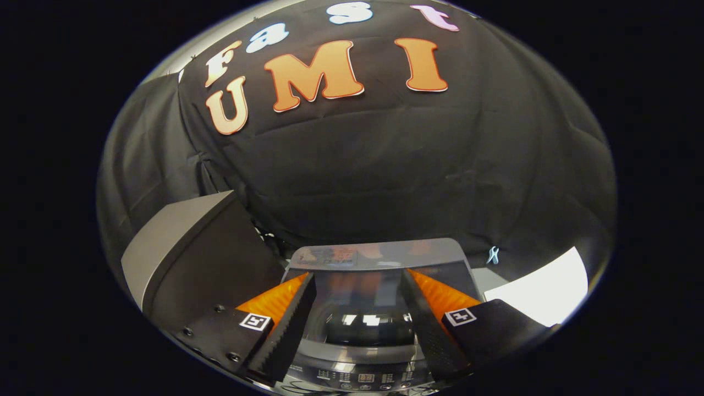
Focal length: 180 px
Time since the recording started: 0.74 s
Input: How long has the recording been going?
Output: The recording has been going for 0.74 s.
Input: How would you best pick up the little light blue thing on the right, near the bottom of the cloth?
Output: Pinch it gently
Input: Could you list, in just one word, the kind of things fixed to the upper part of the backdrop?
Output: Letters
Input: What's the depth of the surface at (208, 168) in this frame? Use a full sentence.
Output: Measured from the camera, the surface at (208, 168) is 854 millimetres away.
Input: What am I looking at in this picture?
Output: A fisheye view shows a gripper with orange-sided fingers over a glossy dark appliance, with colorful letters spelling "Fast UMI" on a black cloth behind it.
